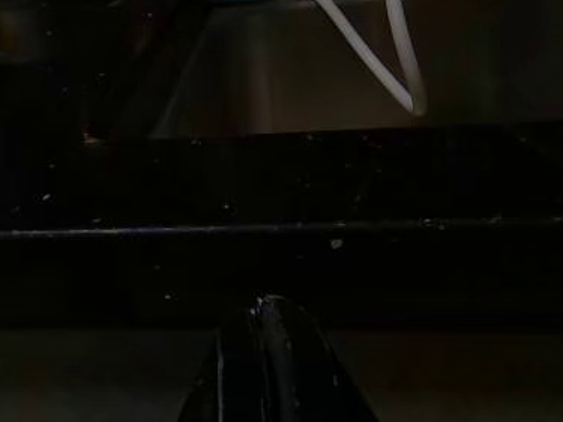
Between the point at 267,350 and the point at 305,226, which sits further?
the point at 305,226

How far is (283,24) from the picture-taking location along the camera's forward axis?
1.893ft

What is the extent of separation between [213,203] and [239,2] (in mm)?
427

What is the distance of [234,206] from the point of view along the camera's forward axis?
199 millimetres

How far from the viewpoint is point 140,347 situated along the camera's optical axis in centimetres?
23.5

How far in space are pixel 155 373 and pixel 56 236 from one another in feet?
0.266

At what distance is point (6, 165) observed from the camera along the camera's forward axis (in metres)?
0.233

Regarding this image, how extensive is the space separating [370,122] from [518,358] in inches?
15.62

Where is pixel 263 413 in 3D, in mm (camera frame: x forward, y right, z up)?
(77, -2, -26)

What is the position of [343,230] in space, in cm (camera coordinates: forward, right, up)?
(18.8, 1.8, -0.6)

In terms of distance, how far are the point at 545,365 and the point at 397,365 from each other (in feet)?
0.173

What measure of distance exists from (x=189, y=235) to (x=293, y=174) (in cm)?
4.6

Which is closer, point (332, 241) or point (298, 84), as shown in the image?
point (332, 241)

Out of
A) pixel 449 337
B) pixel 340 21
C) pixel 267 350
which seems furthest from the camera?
pixel 340 21

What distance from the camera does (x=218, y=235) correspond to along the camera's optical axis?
0.622 ft

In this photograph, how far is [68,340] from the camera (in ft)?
0.772

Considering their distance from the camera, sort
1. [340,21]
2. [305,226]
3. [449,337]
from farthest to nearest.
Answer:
[340,21], [449,337], [305,226]

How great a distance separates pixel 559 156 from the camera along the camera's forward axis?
21.8 cm

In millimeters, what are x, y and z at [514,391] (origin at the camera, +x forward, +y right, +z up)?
(240, 87, -69)

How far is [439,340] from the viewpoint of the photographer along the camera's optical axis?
0.741 ft

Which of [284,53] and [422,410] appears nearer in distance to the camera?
[422,410]

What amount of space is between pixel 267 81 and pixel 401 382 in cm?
38.2

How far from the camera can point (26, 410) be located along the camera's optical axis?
26.2cm
